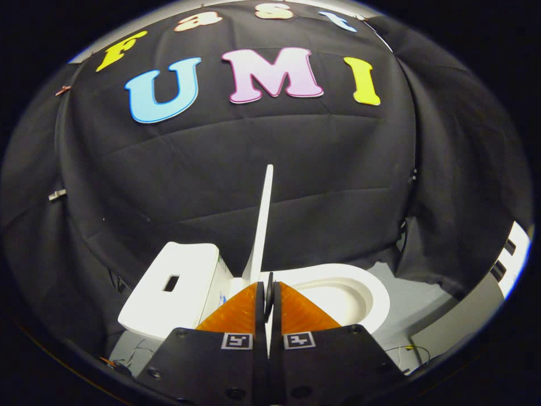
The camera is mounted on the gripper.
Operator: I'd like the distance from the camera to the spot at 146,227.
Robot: 27.2 in
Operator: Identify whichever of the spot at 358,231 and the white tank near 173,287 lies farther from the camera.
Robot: The spot at 358,231
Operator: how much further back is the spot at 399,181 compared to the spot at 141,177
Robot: 8.9 in
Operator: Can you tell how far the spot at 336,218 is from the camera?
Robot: 33.4 in
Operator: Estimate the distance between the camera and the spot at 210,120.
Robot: 23.5 in
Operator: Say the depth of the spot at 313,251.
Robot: 35.5 in
